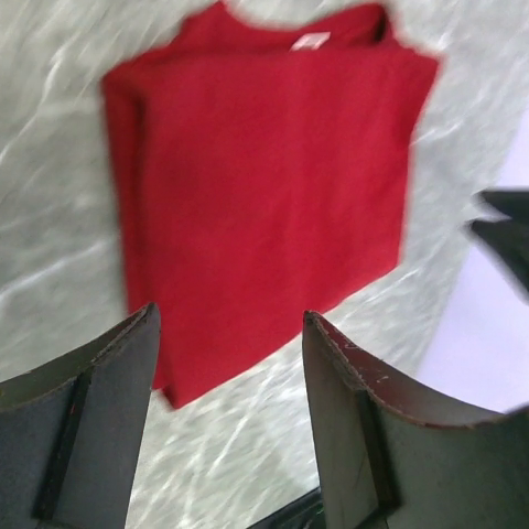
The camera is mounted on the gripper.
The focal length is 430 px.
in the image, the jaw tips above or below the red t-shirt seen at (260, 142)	below
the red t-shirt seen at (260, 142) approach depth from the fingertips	141 mm
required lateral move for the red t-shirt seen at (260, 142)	right
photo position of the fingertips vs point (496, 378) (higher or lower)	higher
